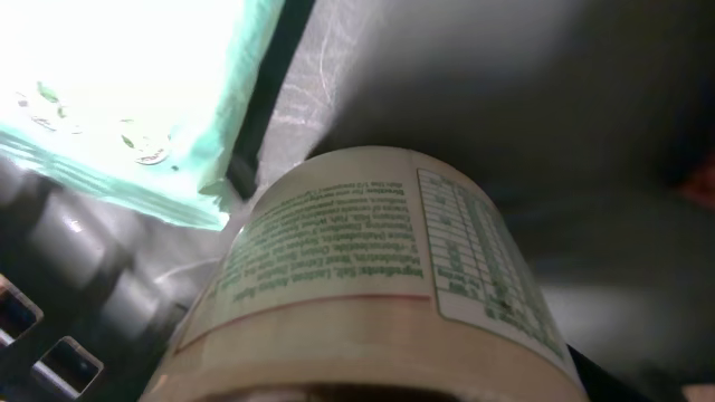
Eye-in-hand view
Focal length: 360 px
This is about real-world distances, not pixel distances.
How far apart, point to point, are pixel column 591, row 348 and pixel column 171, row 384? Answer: 121 mm
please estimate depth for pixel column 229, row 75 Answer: 68 mm
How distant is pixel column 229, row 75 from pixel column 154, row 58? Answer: 13 mm
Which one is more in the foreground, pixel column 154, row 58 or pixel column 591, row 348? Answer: Pixel column 154, row 58
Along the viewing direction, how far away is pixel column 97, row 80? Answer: 66 mm
